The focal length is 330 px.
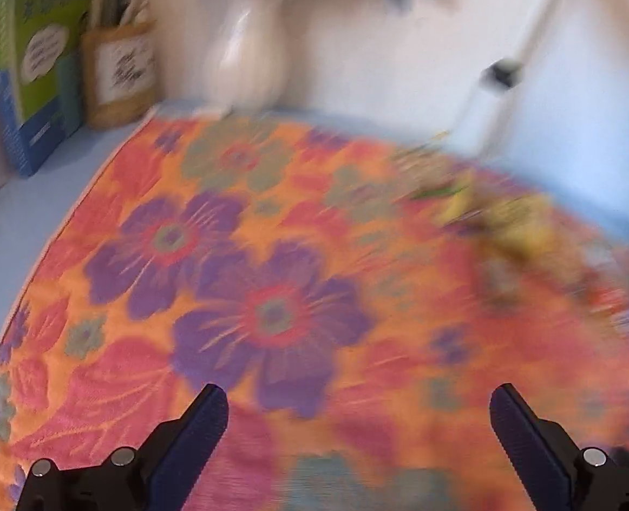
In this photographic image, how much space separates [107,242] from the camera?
19.6cm

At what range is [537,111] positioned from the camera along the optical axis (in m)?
0.36

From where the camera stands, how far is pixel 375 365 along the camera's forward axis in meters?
0.17

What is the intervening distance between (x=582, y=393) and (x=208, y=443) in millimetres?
251

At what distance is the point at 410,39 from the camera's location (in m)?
0.32

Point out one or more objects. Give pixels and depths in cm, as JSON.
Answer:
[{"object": "snacks", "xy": [498, 215], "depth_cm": 24.0}]

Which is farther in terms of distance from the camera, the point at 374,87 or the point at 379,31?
the point at 374,87

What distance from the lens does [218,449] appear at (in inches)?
5.09

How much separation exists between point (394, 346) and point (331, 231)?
9.4 centimetres

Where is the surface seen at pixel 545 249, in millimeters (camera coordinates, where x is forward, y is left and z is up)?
(238, -197, 11)

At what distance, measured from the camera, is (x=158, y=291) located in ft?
0.59

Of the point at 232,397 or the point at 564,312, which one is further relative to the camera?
the point at 564,312

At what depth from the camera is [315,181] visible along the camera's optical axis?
0.27 meters

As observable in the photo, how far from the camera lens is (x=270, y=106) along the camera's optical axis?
1.112 feet

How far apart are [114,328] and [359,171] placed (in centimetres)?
23.4

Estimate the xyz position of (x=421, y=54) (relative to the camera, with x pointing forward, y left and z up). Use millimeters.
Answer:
(333, -118, 245)

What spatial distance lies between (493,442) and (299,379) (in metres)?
0.12

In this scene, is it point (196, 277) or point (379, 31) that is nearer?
point (196, 277)
